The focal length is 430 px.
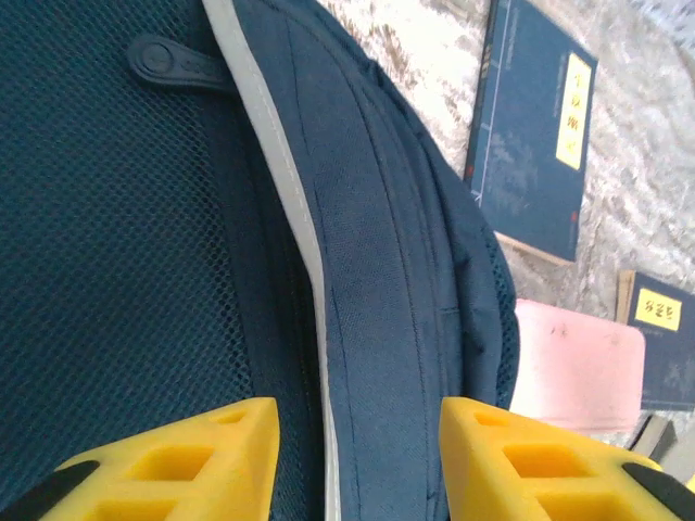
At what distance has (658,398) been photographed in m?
0.45

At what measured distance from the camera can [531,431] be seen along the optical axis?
7.3cm

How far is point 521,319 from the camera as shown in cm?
28.1

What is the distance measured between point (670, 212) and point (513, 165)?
311 mm

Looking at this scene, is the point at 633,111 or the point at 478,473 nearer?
the point at 478,473

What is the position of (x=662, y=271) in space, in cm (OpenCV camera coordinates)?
(35.8, 1.3, 47.5)

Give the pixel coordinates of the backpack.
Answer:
(121, 272)

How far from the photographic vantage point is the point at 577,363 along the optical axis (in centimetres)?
31.8

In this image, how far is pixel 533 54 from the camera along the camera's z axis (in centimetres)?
32.5

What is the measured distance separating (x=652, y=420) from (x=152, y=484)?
0.54m

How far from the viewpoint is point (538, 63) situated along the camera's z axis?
32.8cm

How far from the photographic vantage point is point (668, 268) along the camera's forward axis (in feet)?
1.59

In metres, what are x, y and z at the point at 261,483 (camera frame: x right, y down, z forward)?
(-0.016, 0.043, 0.081)

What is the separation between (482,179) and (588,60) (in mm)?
179

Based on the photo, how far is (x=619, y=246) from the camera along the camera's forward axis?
1.375 feet

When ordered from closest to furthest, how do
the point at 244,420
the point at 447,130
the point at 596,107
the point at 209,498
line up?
the point at 209,498, the point at 244,420, the point at 447,130, the point at 596,107

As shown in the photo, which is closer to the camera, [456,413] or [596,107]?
[456,413]

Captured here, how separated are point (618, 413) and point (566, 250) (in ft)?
0.48
